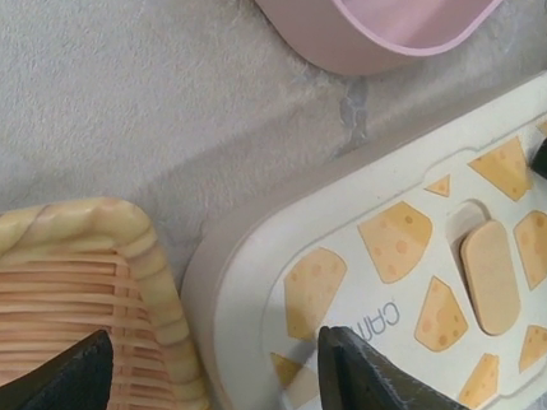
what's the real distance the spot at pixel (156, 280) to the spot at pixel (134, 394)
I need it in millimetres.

around 40 mm

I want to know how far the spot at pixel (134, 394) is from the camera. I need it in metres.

around 0.16 m

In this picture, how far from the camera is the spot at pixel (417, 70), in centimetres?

around 23 cm

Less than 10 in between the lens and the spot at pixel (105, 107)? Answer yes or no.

yes

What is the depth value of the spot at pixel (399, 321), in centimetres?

around 17 cm

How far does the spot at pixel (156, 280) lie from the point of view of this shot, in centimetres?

around 15 cm

